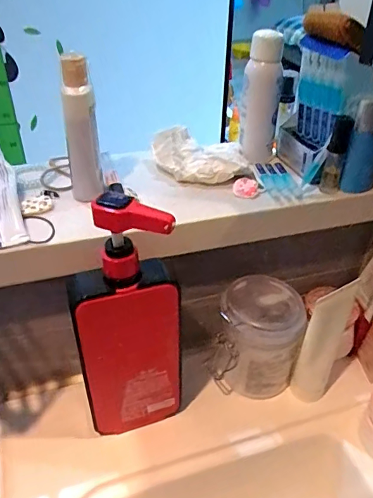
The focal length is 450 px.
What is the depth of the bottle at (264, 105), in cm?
52.1
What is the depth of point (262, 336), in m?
0.48
